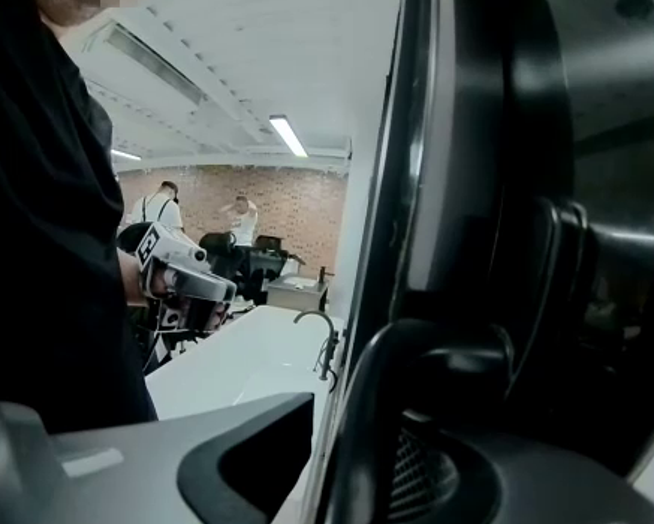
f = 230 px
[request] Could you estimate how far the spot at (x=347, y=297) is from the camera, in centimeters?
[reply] Somewhere near 266.3 cm.
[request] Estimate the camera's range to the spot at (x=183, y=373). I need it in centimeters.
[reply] Approximately 90.2 cm.
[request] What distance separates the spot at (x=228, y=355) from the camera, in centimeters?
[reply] About 124.4 cm.
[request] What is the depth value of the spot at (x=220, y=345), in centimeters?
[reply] Maybe 120.4 cm.
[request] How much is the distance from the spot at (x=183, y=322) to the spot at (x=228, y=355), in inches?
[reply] 43.9 in
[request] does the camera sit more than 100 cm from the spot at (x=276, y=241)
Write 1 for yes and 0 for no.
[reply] 1
